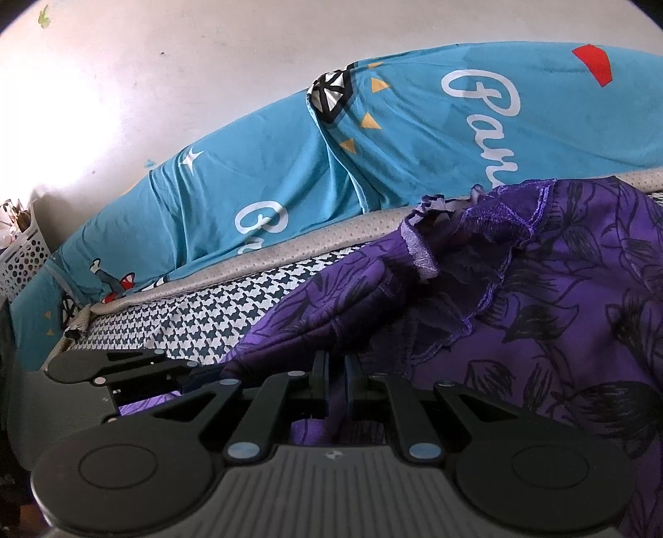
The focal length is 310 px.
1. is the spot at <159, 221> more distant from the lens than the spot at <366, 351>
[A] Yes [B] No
[A] Yes
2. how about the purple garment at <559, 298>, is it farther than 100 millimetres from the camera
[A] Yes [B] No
[A] Yes
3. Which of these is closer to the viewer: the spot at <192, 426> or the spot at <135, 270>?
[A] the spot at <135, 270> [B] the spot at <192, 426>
[B] the spot at <192, 426>
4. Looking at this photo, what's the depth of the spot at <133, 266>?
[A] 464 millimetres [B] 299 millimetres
[A] 464 millimetres
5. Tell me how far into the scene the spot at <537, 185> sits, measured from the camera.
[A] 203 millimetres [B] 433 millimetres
[A] 203 millimetres
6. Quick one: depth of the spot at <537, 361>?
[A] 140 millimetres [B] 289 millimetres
[A] 140 millimetres
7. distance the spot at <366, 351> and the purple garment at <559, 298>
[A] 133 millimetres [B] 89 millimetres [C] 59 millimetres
[A] 133 millimetres
